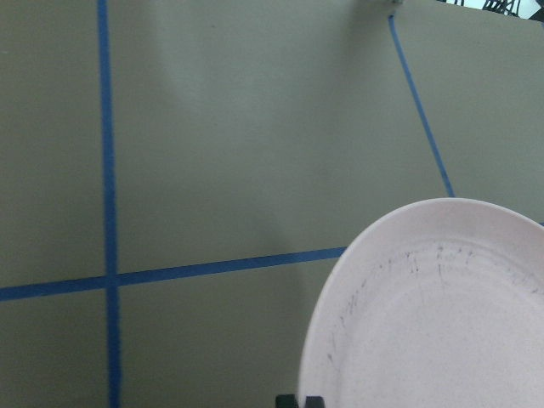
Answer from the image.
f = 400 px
(1) depth from camera for the spot at 513,74
Roughly is fine. Say it as you would aloud.
Solution: sixty-five centimetres
(2) How far apart are the spot at 513,74 and the spot at 184,103 in real space, point to point? Roughly is fine. Say it as you would aloud.
Solution: fifty-six centimetres
(3) how far apart the spot at 480,289 and the spot at 473,270
Roughly is fine. Say it as you would aloud.
Solution: one centimetre
(4) Please verify whether the lens is less than 50 centimetres from the spot at 172,300. True or false?
Solution: true
(5) which is nearer, the spot at 473,270 or the spot at 391,15
Solution: the spot at 473,270
